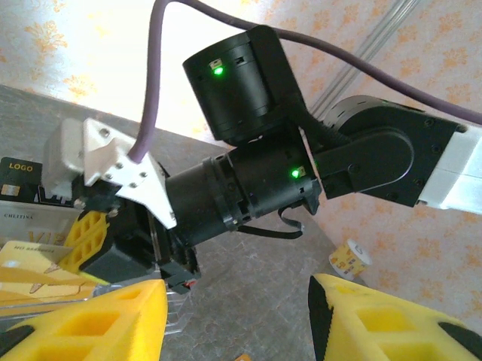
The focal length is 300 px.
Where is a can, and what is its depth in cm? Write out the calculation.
Position in the image: (350, 259)
Endpoints: (337, 248), (361, 272)
Apparent size = sqrt((361 - 337)**2 + (272 - 248)**2) = 34 px
Real size ~ 7.4 cm
Depth = focal length * real size / apparent size = 300 * 7.4 / 34 = 65.3 cm
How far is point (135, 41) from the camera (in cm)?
55.2
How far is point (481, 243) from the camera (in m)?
0.62
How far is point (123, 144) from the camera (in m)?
0.15
